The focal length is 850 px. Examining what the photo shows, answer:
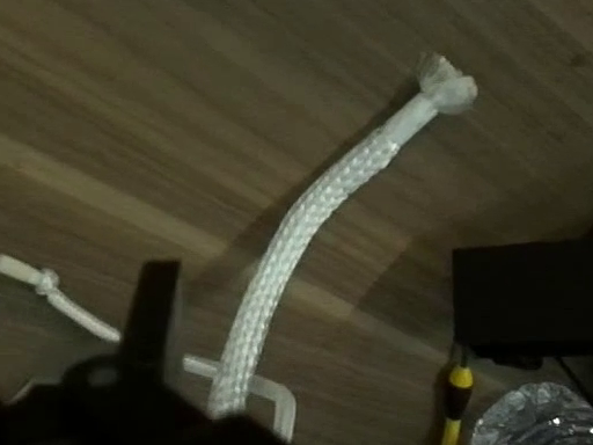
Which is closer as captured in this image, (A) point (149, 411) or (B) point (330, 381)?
(A) point (149, 411)

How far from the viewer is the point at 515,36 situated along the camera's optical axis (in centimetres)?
33.3

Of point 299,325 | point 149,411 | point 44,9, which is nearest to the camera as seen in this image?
point 149,411

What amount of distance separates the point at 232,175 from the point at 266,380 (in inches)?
4.27

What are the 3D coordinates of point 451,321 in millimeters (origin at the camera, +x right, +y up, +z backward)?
(71, -45, -401)

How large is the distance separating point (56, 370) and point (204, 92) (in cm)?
13.8

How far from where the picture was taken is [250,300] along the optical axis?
335mm

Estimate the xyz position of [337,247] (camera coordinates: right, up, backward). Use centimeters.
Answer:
(1.7, -1.0, -36.4)

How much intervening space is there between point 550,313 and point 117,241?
16.9cm

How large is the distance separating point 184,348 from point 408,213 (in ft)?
0.368

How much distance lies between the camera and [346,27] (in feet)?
1.028

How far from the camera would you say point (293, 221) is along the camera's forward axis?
0.337 metres

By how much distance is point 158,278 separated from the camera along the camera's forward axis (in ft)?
0.484

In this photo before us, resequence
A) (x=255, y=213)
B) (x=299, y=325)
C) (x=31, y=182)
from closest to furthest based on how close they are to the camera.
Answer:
(x=31, y=182)
(x=255, y=213)
(x=299, y=325)

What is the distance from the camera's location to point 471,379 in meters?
0.412

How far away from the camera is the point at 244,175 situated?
33.4 centimetres

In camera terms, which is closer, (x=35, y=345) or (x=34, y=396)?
(x=34, y=396)

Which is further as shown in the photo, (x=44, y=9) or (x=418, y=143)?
(x=418, y=143)

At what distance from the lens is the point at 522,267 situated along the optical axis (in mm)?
338

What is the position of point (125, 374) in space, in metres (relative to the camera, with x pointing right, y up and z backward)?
(-0.023, -0.021, -0.116)

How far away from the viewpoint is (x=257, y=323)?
1.071 feet

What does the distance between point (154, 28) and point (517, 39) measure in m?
0.142

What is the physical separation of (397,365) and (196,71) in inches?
7.04
